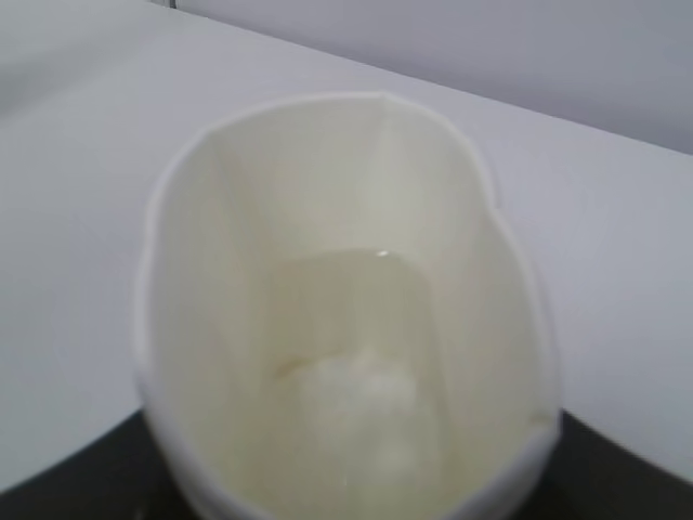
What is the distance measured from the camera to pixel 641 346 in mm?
171

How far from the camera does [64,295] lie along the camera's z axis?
0.192 metres

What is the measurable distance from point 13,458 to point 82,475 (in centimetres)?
10.6

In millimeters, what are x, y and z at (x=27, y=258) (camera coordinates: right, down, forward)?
(-124, 7, 206)

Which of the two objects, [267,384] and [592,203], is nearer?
[267,384]

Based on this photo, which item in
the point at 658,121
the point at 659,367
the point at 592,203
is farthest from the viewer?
the point at 658,121

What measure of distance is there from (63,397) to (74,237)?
0.247 feet

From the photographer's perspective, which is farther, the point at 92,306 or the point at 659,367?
the point at 92,306

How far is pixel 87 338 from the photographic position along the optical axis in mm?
178

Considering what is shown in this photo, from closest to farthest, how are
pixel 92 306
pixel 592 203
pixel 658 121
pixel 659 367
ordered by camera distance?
pixel 659 367 → pixel 92 306 → pixel 592 203 → pixel 658 121

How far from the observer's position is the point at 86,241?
0.213 meters

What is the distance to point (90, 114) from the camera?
0.937 feet

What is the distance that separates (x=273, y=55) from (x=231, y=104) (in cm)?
6.2

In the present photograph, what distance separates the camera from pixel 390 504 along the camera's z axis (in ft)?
0.452

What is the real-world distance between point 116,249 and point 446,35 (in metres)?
0.207

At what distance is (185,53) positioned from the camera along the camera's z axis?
1.113ft

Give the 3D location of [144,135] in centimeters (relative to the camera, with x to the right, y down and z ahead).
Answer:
(-10.3, -5.3, 26.9)

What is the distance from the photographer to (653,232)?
21.0 centimetres

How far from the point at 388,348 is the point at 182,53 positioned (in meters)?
0.258

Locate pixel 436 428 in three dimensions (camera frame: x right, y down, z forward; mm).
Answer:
(25, 53, 151)

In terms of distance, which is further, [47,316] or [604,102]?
[604,102]

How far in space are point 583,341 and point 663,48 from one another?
15.4 cm

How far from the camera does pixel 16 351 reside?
0.174 meters
